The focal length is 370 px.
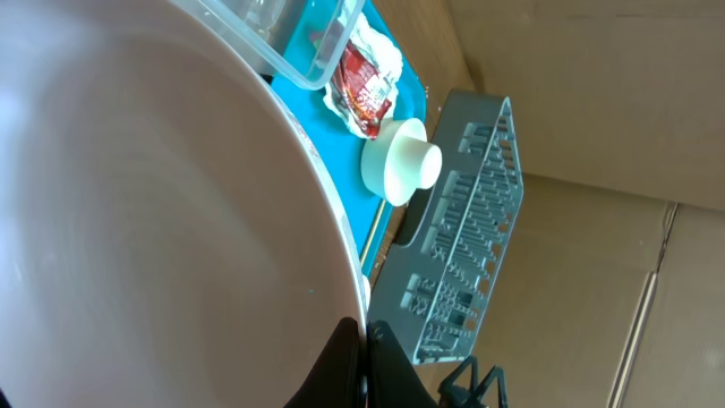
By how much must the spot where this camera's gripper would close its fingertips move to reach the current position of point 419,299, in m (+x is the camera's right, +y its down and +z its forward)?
(0.091, 0.120, 0.500)

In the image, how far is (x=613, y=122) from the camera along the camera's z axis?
2.386ft

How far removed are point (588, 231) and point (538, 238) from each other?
0.13 meters

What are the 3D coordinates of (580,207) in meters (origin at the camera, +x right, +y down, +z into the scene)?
(0.633, 0.009, 1.068)

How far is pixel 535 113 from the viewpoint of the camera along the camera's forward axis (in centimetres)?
80.3

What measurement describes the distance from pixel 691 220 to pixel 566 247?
0.30 m

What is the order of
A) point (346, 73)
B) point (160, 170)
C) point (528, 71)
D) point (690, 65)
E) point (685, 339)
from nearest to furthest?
point (160, 170) → point (346, 73) → point (690, 65) → point (528, 71) → point (685, 339)

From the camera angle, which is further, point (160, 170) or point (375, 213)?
point (375, 213)

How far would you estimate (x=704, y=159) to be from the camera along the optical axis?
0.73 metres

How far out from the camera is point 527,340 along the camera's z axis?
105.4 centimetres

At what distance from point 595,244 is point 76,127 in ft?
3.90

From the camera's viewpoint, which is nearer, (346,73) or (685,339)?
(346,73)

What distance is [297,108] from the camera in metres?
0.37

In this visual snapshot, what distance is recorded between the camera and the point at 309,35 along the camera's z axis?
0.35m

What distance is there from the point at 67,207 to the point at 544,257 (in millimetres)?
1152

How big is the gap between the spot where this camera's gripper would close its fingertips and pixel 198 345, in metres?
0.09

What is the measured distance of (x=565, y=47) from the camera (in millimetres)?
584

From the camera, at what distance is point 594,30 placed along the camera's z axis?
21.00 inches

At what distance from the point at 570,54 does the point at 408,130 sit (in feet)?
1.14

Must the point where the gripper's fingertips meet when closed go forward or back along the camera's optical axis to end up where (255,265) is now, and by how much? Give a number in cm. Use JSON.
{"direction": "forward", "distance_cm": 4.0}

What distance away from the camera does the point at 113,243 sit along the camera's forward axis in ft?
0.49

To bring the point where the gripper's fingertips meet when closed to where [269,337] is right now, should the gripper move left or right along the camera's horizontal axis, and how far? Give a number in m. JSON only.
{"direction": "left", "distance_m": 0.034}

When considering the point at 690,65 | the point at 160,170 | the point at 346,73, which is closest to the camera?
the point at 160,170

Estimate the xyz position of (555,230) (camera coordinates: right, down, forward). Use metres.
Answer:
(0.569, 0.077, 1.087)

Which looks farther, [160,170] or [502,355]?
[502,355]

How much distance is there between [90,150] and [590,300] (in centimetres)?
117.7

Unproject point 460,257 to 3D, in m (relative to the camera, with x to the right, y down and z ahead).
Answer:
(0.244, 0.134, 0.929)
